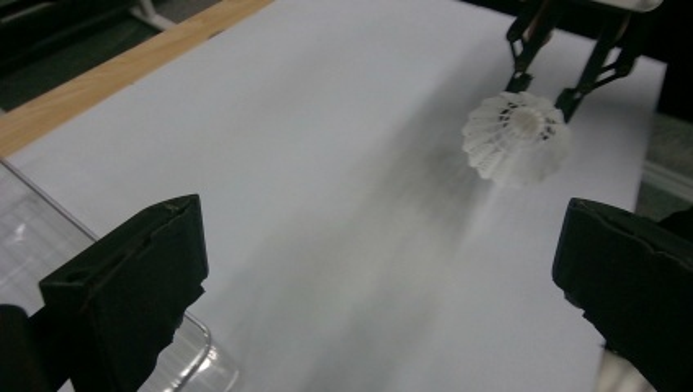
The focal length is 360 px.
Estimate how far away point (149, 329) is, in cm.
6.7
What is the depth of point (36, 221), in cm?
28.4
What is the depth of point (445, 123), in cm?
37.3
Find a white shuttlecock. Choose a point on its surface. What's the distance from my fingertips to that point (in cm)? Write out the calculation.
Where the fingertips would meet: pixel (376, 219), depth ~ 11.4 cm
White shuttlecock: pixel (515, 133), depth ~ 24.9 cm
Ahead = object depth - fingertip depth = 24.9 - 11.4 = 13.5 cm
Right of the fingertips ~ 10.9 cm
Down from the fingertips ~ -5.2 cm
Straight-line distance = sqrt(ahead**2 + right**2 + down**2) = sqrt(13.5**2 + 10.9**2 + (-5.2)**2) = 18.1 cm
